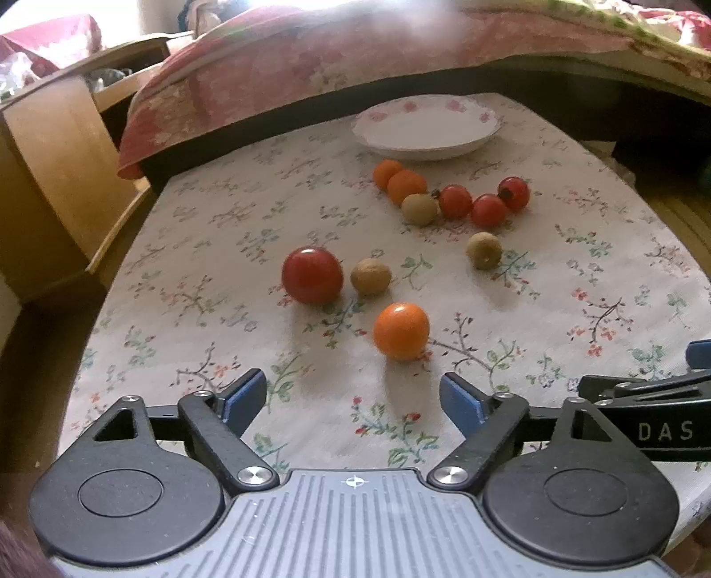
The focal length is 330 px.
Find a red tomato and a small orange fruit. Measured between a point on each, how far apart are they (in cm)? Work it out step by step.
Red tomato: pixel (312, 275), depth ~ 21.5 cm
Small orange fruit: pixel (401, 330), depth ~ 18.3 cm
Gap across the image ~ 6.3 cm
Depth gap = 21.5 - 18.3 = 3.2 cm
Distance = sqrt(gap across the image**2 + depth gap**2) = sqrt(6.3**2 + 3.2**2) = 7.1 cm
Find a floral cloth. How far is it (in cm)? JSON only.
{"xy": [593, 287], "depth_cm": 19.8}
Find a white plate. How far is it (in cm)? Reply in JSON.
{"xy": [425, 127], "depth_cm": 38.4}
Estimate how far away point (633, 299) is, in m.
0.182
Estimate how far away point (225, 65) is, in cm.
39.4
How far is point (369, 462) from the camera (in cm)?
16.1
